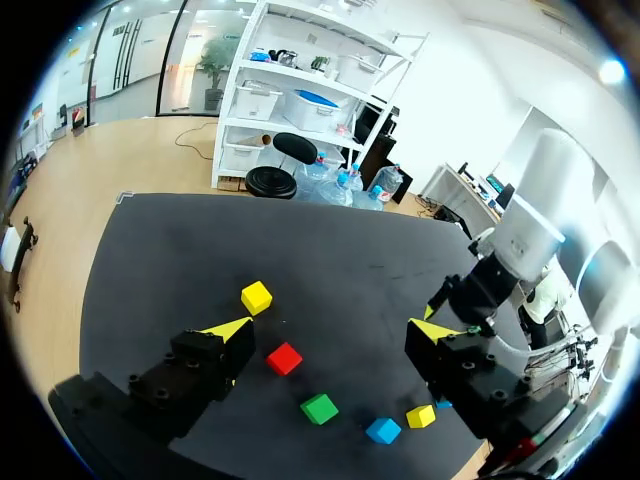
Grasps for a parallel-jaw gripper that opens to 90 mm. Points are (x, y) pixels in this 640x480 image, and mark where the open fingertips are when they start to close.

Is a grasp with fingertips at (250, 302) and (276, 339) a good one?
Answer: No

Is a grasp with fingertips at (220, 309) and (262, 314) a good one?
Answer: No

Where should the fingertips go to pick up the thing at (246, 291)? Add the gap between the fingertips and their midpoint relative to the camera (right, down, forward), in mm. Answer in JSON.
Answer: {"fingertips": [[235, 295], [275, 302]], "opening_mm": 58, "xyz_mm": [-103, 76, 272]}

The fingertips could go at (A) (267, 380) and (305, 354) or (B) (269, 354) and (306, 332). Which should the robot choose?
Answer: A

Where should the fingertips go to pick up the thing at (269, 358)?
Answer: [[268, 345], [295, 375]]

